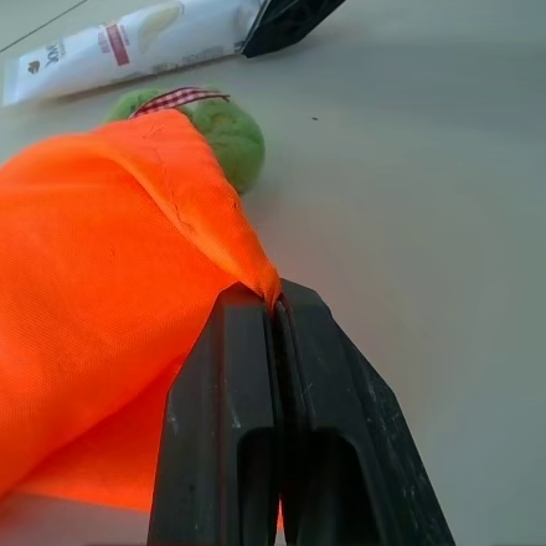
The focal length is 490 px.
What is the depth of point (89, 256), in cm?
12.1
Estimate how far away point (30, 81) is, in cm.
26.7
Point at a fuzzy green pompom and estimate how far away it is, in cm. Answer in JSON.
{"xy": [235, 138], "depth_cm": 18.5}
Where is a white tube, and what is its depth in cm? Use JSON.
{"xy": [205, 26], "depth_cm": 26.7}
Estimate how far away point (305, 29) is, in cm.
26.7
